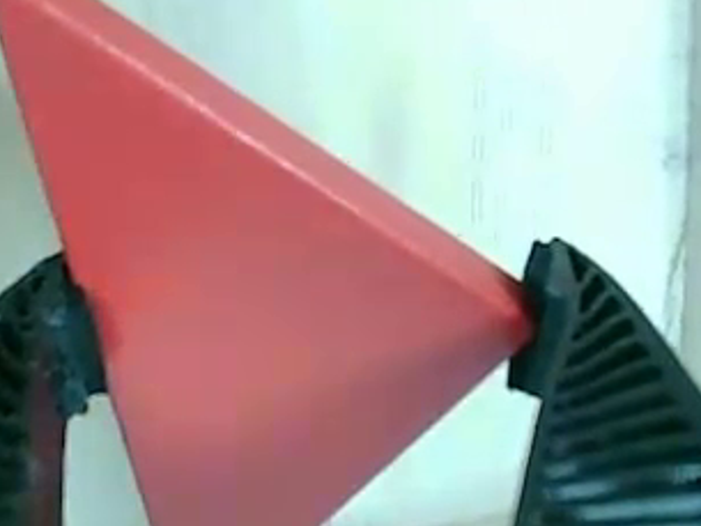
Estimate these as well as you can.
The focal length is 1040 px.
### How far would I have to move to get from the point at 320,125 to the point at 688,405 in a straight line, in m? Digits only.
0.061

### Figure out the depth difference between the point at 660,161 and the closer point at 318,481
Give it in m. Digits only.
0.025

### 0.09 m: is the point at 320,125 farther than that from the camera? Write 1 for yes and 0 for no.
1

### Need the closer of the point at 688,405 and the point at 646,217 to the camera.
point at 688,405

### How far is the point at 318,481 to the point at 646,217, in m? Digits only.
0.066

### depth from camera for the point at 86,430
Give it in m. Digits only.
0.151

### Guess how far the point at 63,24 is from the lens. Give it in m. Digits only.
0.100

